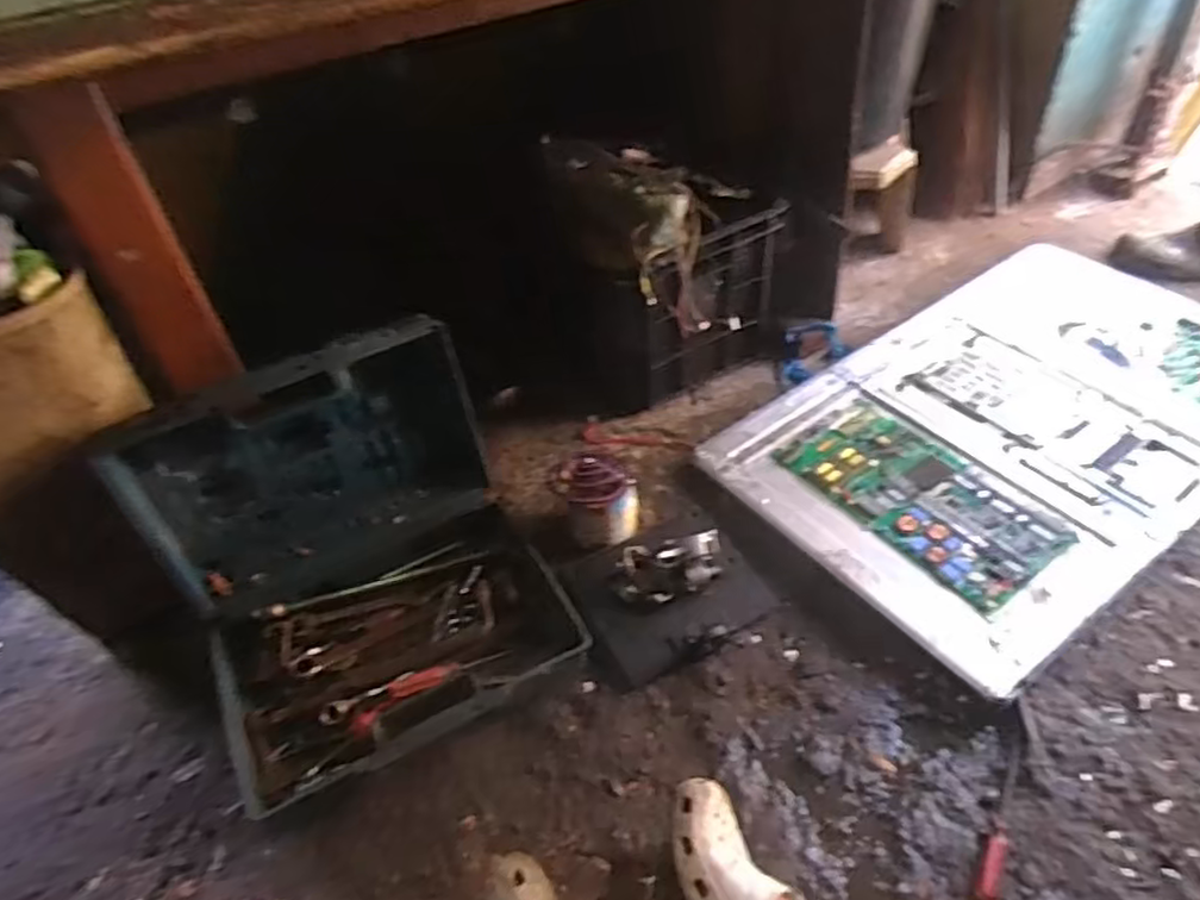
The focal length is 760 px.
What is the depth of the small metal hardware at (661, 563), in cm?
105.5
